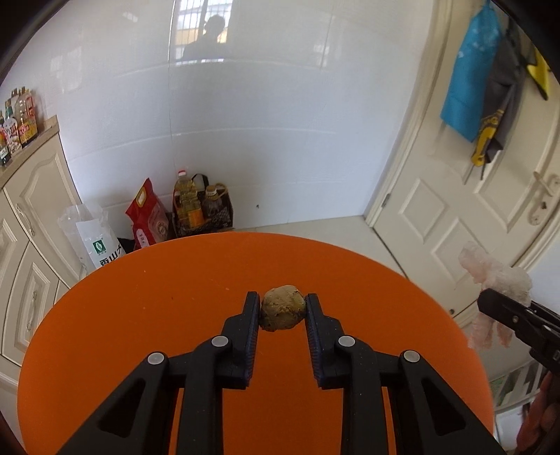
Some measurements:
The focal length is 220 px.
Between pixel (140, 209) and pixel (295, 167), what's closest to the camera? Pixel (140, 209)
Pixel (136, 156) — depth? Around 73.0 cm
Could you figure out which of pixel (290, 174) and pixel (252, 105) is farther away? Pixel (290, 174)
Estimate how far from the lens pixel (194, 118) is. Around 71.0 cm
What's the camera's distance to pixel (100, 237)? Around 62.1 cm
